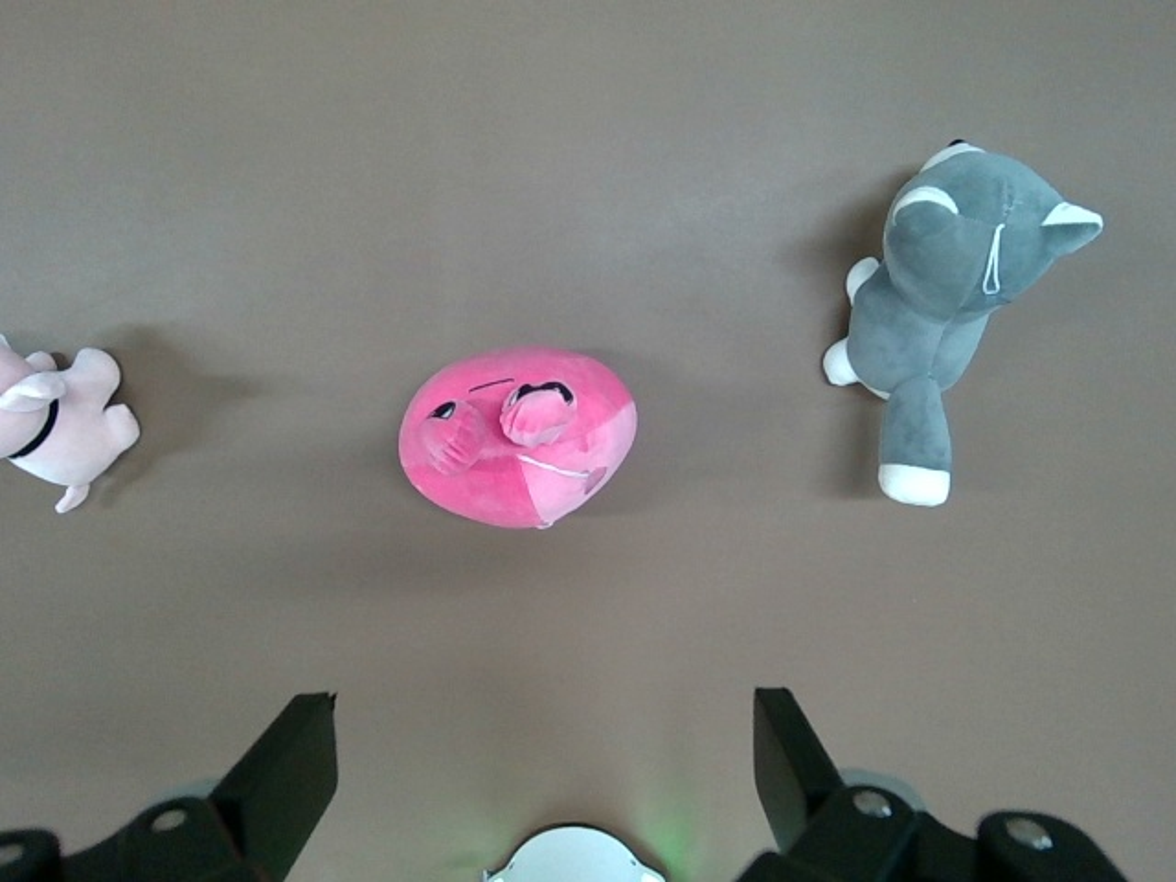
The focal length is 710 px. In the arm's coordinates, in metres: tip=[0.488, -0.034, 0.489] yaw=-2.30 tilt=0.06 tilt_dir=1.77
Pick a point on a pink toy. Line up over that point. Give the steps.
Pink toy: at (519, 436)
Where the gripper would land: (591, 442)
Error right in the image ≈ -0.045 m
Error up in the image ≈ 0.013 m
Image right, in the arm's axes = (cos(yaw), sin(yaw)) = (cos(-2.30), sin(-2.30)) = (-0.666, -0.746)
Image up, in the arm's axes = (-sin(yaw), cos(yaw)) = (0.746, -0.666)
Move = error right × image right + error up × image up = -0.045 × (-0.666, -0.746) + 0.013 × (0.746, -0.666) = (0.040, 0.025) m
New position = tip + move = (0.488, -0.034) + (0.040, 0.025) = (0.528, -0.009) m
Length of the move = √(0.040² + 0.025²) = 0.047 m
Lined up before moving (within 0.02 m)? 0.047 ≥ 0.02, so no
